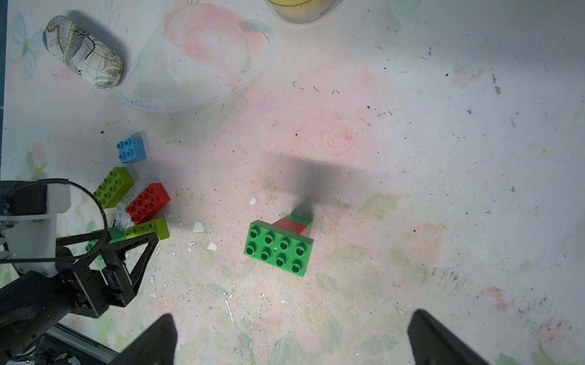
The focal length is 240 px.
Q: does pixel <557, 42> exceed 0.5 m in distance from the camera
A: no
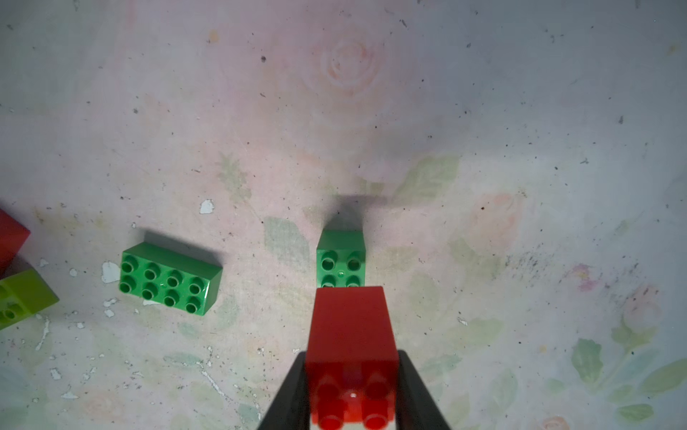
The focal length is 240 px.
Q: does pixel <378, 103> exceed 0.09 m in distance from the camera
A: yes
